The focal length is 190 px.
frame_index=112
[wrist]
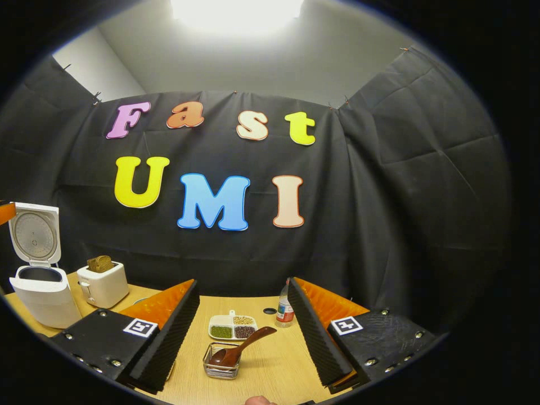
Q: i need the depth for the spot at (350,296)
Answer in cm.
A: 80.2
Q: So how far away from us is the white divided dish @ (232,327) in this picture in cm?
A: 44.3
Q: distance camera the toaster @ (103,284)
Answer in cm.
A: 35.0
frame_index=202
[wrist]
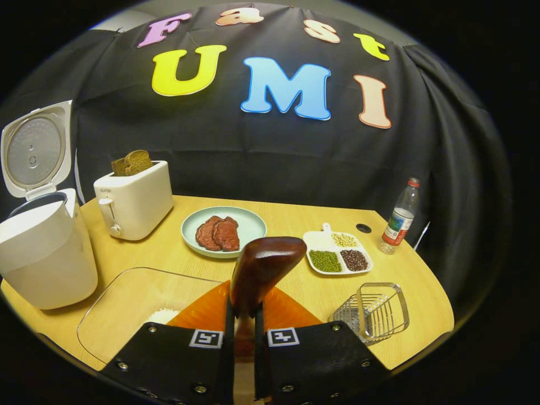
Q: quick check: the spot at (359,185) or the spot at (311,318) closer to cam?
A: spot at (311,318)
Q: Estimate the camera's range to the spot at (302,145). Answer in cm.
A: 66.6
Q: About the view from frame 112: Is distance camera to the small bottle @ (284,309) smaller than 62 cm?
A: Yes
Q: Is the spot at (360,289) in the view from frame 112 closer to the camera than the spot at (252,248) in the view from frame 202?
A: No
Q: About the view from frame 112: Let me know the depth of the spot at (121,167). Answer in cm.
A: 73.2
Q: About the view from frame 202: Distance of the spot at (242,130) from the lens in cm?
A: 63.2
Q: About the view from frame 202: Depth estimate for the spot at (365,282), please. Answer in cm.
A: 30.1
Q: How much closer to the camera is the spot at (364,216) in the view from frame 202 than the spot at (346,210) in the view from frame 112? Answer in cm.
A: 35.2
